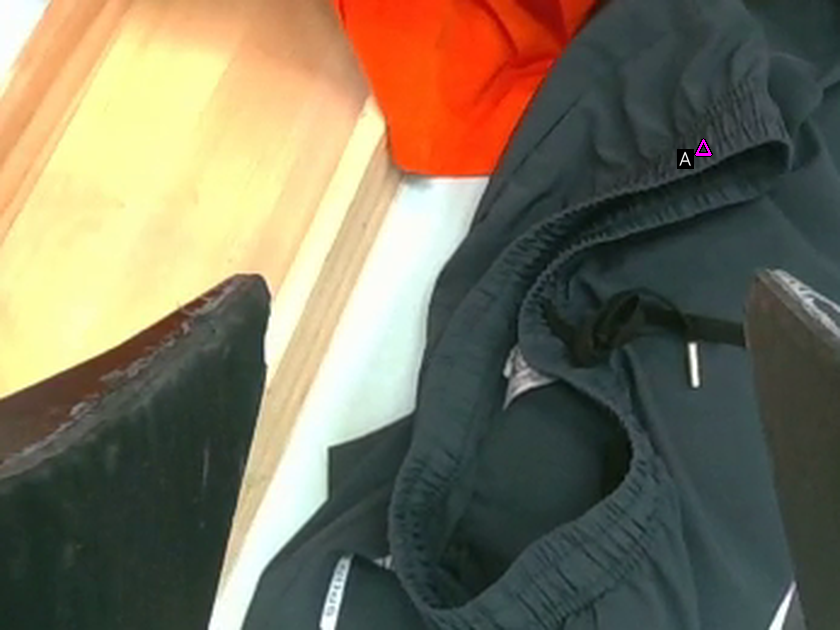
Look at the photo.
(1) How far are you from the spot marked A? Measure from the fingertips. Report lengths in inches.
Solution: 11.9
